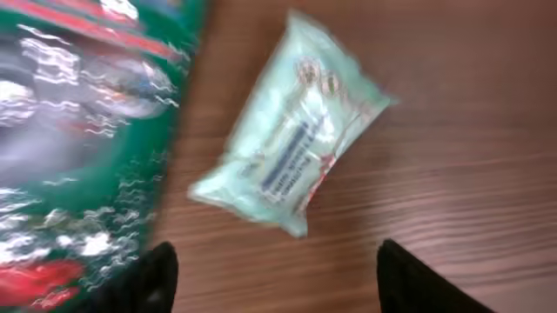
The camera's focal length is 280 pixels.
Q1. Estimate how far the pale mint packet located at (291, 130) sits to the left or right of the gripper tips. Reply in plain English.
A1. Should be 0.8 centimetres to the right.

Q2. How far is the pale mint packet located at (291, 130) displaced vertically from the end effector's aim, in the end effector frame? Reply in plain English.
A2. 1.1 centimetres up relative to the gripper axis.

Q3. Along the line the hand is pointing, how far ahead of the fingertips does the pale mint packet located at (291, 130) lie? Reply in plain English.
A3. Roughly 8.9 centimetres.

